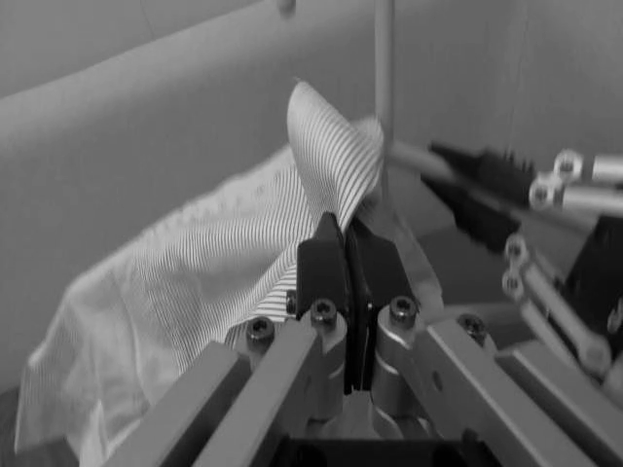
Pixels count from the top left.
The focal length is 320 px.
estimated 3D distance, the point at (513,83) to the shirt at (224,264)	0.57 m
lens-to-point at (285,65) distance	0.49 m
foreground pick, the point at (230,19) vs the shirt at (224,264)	The shirt at (224,264)
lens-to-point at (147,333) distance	0.20 m
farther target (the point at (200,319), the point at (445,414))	The point at (200,319)
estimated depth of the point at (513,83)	0.54 m
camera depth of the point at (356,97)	0.53 m
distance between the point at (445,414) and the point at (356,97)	0.50 m
